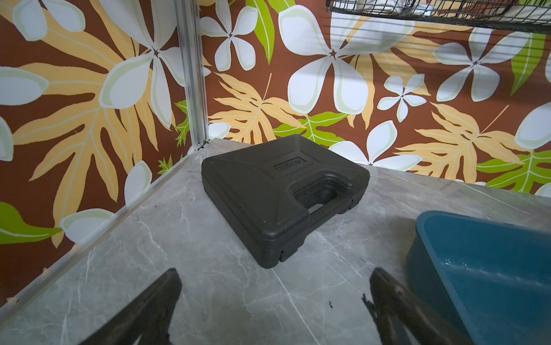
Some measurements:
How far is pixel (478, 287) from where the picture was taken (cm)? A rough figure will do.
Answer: 24 cm
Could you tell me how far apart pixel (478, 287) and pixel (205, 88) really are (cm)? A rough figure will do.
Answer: 60 cm
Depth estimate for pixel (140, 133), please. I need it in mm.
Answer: 365 mm
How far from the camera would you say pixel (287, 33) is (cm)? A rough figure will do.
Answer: 41 cm
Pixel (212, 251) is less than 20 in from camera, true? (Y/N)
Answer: Y
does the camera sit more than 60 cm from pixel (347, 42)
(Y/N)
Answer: N
